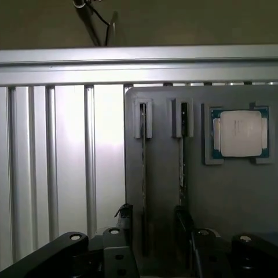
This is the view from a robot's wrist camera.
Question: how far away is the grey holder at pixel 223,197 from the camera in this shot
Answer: 22.1 cm, roughly.

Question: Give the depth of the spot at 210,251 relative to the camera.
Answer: That's 8.7 cm.

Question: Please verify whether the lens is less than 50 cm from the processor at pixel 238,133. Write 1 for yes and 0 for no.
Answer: 1

